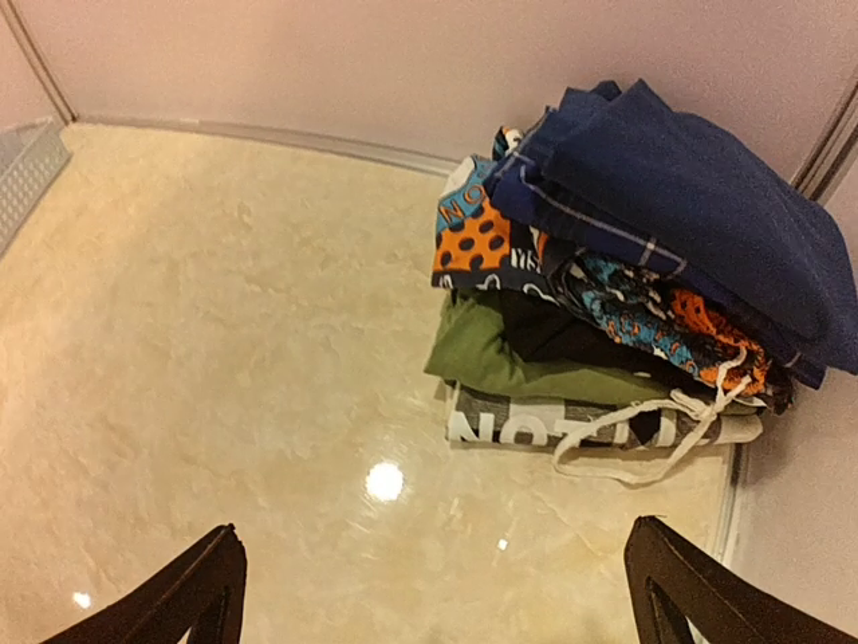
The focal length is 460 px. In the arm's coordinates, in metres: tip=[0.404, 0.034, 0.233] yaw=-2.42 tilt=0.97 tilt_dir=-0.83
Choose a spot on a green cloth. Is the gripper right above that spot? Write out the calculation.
Green cloth: at (472, 354)
Going straight down, the gripper lands at: (447, 564)
Offset right in the picture ≈ 0.022 m
Offset up in the picture ≈ 0.135 m
Picture right, in the arm's axes = (cos(yaw), sin(yaw)) = (cos(-2.42), sin(-2.42)) = (-0.751, -0.661)
Picture up, in the arm's axes = (-sin(yaw), cos(yaw)) = (0.661, -0.751)
Move = offset right × picture right + offset up × picture up = 0.022 × (-0.751, -0.661) + 0.135 × (0.661, -0.751) = (0.073, -0.116) m
Goal = tip + move = (0.404, 0.034) + (0.073, -0.116) = (0.477, -0.082) m
Distance to move = √(0.073² + (-0.116)²) = 0.137 m
Lined up (within 0.02 m)? 0.137 ≥ 0.02, so no
